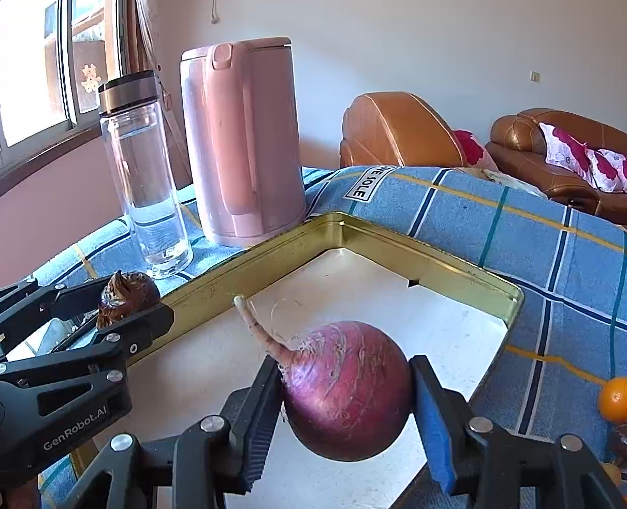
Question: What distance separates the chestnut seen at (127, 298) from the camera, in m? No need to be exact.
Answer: about 0.16 m

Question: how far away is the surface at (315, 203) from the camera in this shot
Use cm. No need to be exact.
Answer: about 42 cm

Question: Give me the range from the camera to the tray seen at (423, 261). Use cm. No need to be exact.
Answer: about 25 cm

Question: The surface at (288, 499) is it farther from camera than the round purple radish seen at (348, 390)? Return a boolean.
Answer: true

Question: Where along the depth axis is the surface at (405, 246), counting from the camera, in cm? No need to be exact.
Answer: about 26 cm

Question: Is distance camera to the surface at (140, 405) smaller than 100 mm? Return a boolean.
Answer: false

